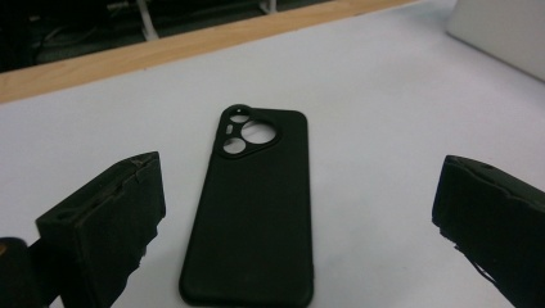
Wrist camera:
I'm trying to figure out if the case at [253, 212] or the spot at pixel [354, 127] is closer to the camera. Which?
The case at [253, 212].
